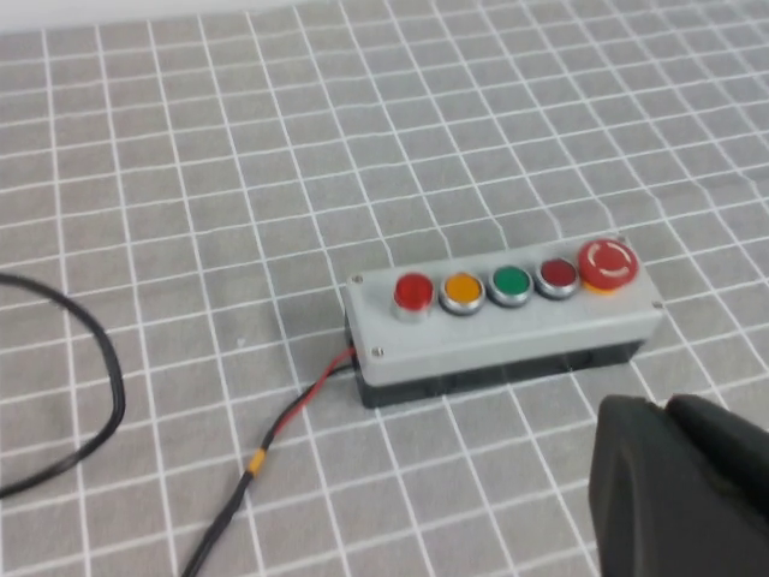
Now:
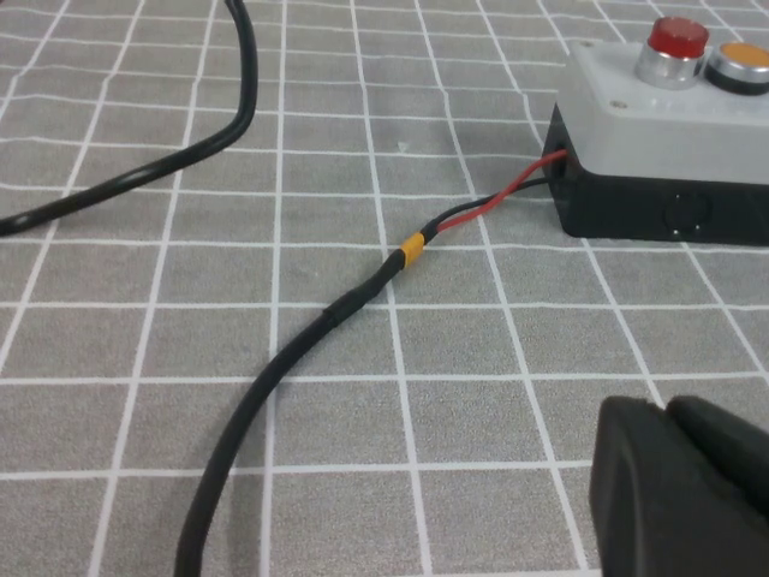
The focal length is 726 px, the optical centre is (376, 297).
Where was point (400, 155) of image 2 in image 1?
[240, 351]
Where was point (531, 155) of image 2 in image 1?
[337, 329]
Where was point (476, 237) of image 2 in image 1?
[302, 427]
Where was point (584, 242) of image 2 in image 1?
[377, 412]
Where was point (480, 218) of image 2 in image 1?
[303, 408]
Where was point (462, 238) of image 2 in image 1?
[292, 431]
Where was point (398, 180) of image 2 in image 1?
[241, 381]
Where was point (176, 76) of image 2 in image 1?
[47, 300]
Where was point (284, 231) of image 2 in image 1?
[164, 459]
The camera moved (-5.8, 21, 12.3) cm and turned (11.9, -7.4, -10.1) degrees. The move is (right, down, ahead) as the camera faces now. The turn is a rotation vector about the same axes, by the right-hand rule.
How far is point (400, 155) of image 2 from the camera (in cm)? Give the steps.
Match in image 1: (240, 351)
Lens distortion: small
With the camera's turn undone = (240, 351) rotated by (-11.9, 7.4, 10.1) degrees = (311, 487)
Shift in y = 487 - 155 = 332 px
Pixels from centre = 487 - 297 = 190 px
Depth = (focal length * move down - pixels from centre * move ahead) / shift = (726 * 21 - 190 * 12.3) / 332 = (15246 - 2337) / 332 = 12909 / 332 = 38.9 cm
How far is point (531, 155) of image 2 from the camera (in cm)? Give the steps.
Match in image 1: (337, 329)
Lens distortion: small
With the camera's turn undone = (337, 329) rotated by (-11.9, 7.4, 10.1) degrees = (412, 484)
Shift in y = 484 - 155 = 329 px
Pixels from centre = 484 - 297 = 187 px
Depth = (focal length * move down - pixels from centre * move ahead) / shift = (726 * 21 - 187 * 12.3) / 329 = (15246 - 2300.1) / 329 = 12945.9 / 329 = 39.3 cm
